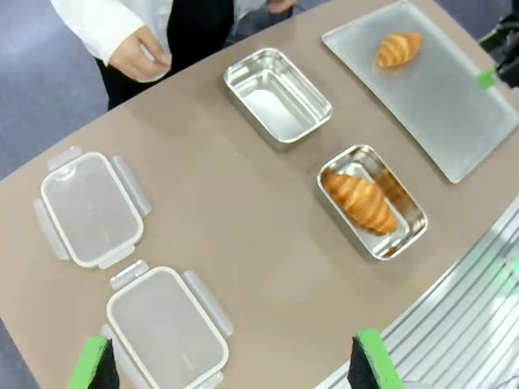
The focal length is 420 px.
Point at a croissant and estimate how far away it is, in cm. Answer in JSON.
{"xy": [359, 196], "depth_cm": 67.5}
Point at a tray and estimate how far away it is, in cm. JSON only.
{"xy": [357, 161], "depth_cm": 72.3}
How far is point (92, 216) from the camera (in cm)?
67.7
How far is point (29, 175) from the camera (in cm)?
69.5
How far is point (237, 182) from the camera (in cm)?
71.6
